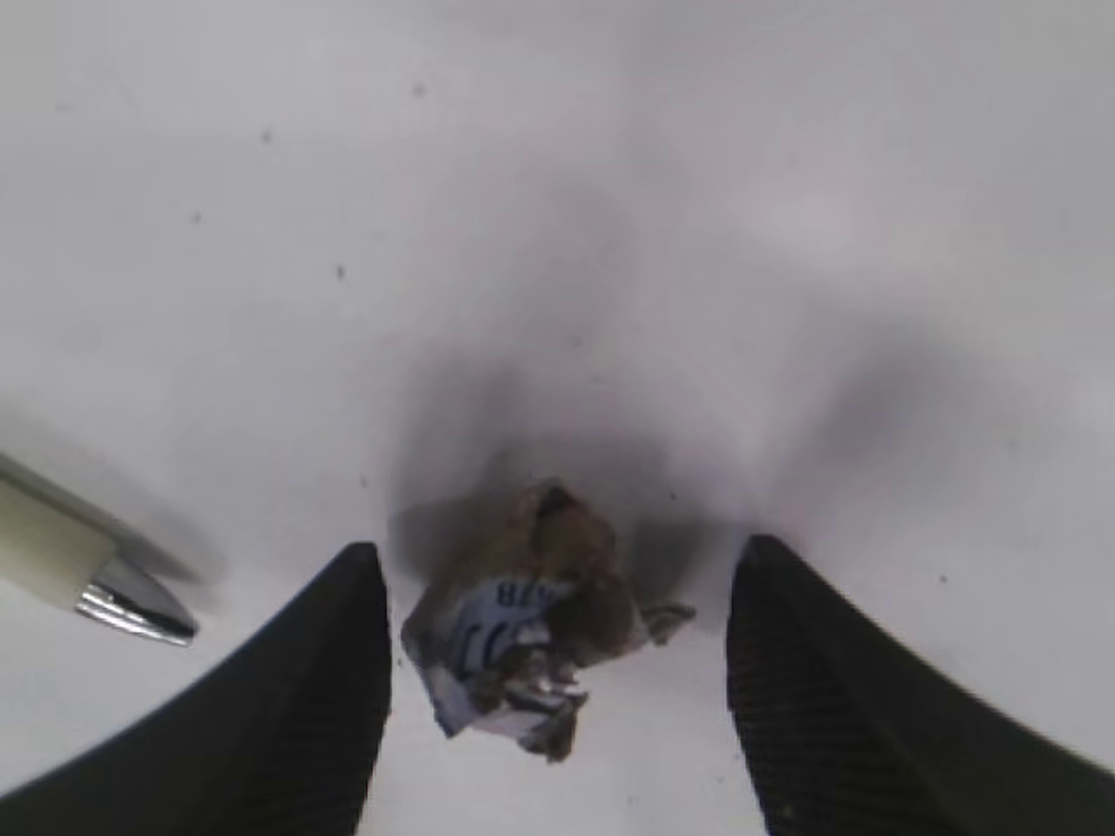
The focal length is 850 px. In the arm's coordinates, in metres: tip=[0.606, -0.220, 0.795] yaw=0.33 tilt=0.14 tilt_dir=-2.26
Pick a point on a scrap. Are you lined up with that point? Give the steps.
Scrap: at (514, 636)
Where the gripper would land: (552, 564)
Gap right in the picture: about -0.002 m
Gap up in the picture: about 0.005 m (as if seen from straight overhead; perspective puts the point's pixel below the landing spot)
Picture right, in the arm's axes = (cos(yaw), sin(yaw)) = (cos(0.33), sin(0.33)) = (0.946, 0.324)
Picture up, in the arm's axes = (-sin(yaw), cos(yaw)) = (-0.324, 0.946)
Move = gap right * picture right + gap up * picture up = -0.002 * (0.946, 0.324) + 0.005 * (-0.324, 0.946) = (-0.004, 0.004) m
Goal = tip + move = (0.606, -0.220) + (-0.004, 0.004) = (0.602, -0.216) m
Length of the move = sqrt((-0.004)^2 + 0.004^2) = 0.006 m
Lined up (within 0.02 m)? 0.006 < 0.02, so yes
